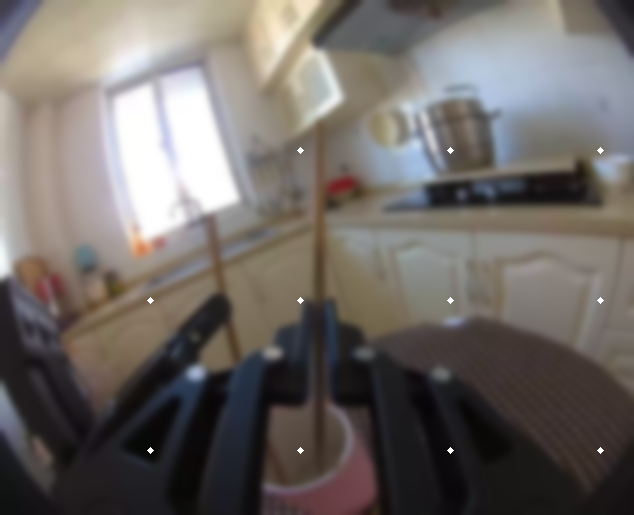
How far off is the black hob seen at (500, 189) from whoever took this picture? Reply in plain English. Looking through the camera, the black hob seen at (500, 189) is about 20.5 in away.
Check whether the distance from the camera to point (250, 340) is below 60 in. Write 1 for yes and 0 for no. 1
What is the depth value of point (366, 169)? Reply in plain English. Looking through the camera, point (366, 169) is about 65.1 in away.
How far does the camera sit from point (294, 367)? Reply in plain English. The camera is separated from point (294, 367) by 2.9 in.
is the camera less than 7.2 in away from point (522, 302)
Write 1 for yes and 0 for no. 0
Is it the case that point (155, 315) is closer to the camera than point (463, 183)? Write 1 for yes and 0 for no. 0
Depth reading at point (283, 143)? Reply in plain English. In camera coordinates, point (283, 143) has a depth of 67.8 in.
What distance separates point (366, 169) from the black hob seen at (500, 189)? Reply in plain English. Taking depth into account, point (366, 169) and the black hob seen at (500, 189) are 47.6 in apart.
